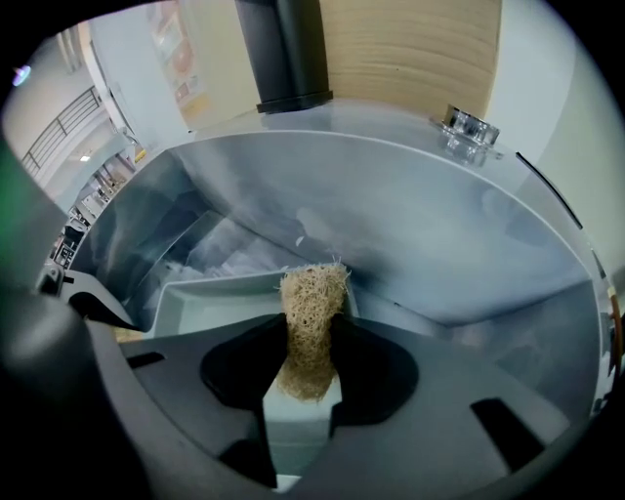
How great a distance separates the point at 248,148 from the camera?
73 millimetres

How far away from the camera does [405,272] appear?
8.4cm

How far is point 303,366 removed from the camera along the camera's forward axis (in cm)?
8.5

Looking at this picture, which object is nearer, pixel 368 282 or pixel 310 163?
pixel 310 163

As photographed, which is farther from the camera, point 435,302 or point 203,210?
point 203,210

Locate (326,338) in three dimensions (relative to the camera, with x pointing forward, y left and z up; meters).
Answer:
(0.091, -0.010, -0.064)

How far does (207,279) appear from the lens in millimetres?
124

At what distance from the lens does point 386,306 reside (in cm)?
13.0

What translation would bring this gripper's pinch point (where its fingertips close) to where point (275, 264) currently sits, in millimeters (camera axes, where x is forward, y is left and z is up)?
(66, 37, 30)

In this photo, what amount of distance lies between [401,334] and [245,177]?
0.137 meters

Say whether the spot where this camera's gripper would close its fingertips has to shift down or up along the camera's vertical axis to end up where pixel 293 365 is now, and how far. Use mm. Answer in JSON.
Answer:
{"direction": "down", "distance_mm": 33}

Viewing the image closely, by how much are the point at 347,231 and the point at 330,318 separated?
59 mm

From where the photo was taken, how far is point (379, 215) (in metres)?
0.063

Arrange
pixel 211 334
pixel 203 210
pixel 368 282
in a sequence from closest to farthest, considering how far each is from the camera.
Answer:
pixel 211 334 < pixel 368 282 < pixel 203 210

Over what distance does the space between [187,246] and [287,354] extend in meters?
0.235

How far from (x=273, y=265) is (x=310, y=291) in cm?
8.8

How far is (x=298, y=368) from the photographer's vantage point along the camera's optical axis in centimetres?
8.6

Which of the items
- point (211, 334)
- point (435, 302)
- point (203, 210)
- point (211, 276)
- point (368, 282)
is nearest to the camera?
point (211, 334)

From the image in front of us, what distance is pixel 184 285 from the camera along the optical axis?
12.7 centimetres

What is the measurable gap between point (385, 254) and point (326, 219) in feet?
0.134

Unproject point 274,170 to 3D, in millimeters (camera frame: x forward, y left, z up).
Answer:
(77, 21, 42)

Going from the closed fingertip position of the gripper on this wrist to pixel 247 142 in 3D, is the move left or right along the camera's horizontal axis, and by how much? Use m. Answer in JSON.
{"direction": "left", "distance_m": 0.029}

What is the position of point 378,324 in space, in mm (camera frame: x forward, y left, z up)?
(73, -37, -45)

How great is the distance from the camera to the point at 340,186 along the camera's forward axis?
63 millimetres

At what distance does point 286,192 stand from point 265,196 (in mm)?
27

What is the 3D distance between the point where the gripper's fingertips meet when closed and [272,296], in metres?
0.051

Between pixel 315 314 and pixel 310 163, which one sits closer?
pixel 310 163
